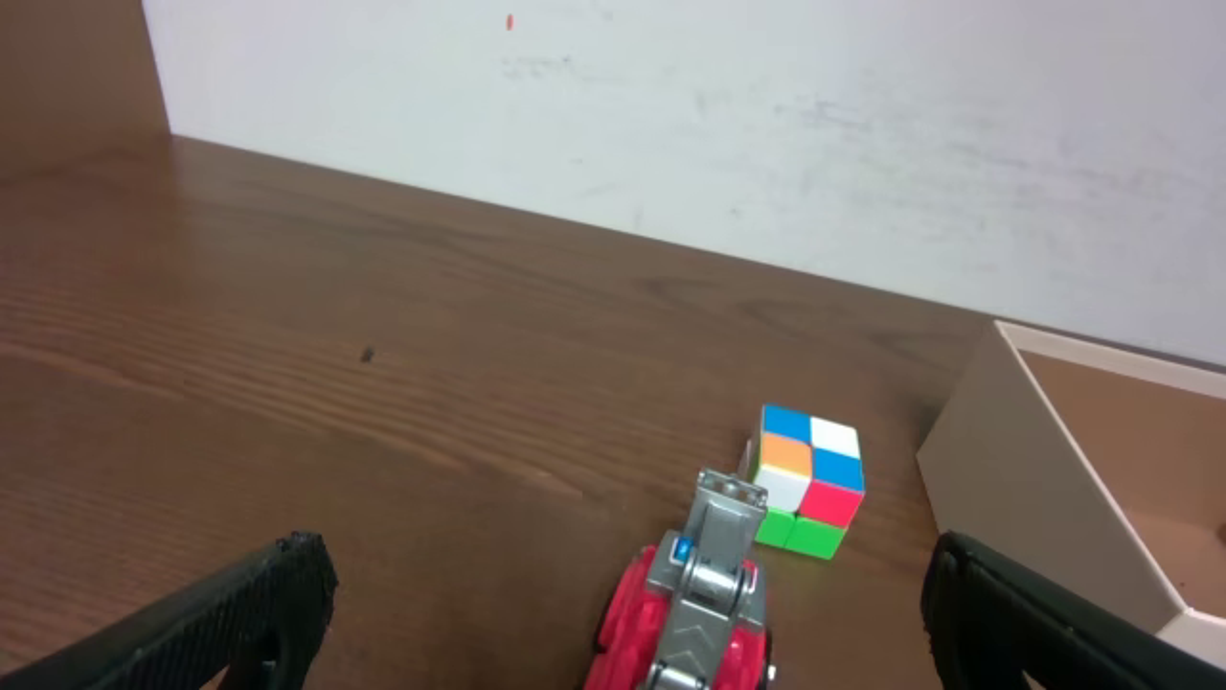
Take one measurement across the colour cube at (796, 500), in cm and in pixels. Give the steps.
True size ≈ 6.6 cm
Edges: (785, 546), (817, 418)
Size in pixels = √((817 − 785)² + (546 − 418)²) = 132 px
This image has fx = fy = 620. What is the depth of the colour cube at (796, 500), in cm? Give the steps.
Depth = focal length × true size / size in pixels = 620 × 6.6 / 132 = 31.0 cm
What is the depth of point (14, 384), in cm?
31.9
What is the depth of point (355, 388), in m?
0.360
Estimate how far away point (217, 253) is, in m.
0.460
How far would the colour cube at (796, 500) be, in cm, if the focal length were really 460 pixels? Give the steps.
Depth = focal length × true size / size in pixels = 460 × 6.6 / 132 = 23.0 cm
